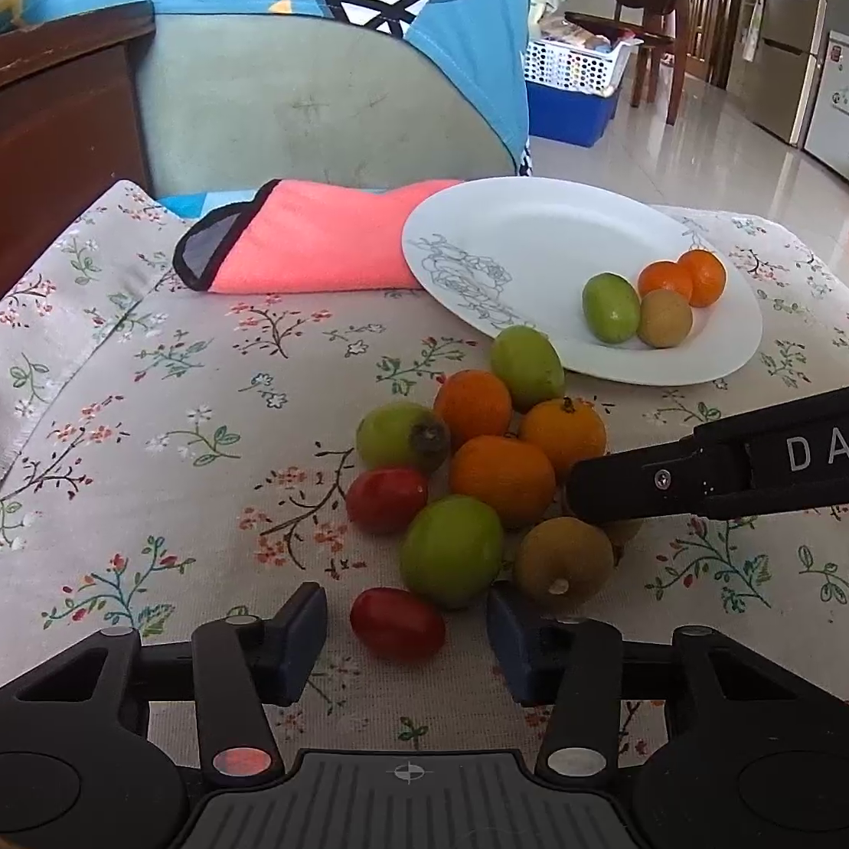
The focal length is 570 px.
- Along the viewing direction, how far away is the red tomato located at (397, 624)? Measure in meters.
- 0.151 m.
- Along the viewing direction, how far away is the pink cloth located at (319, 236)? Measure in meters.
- 0.292 m.
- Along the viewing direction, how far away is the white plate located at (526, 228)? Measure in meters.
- 0.326 m.
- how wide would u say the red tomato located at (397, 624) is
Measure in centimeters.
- 2.7 cm.
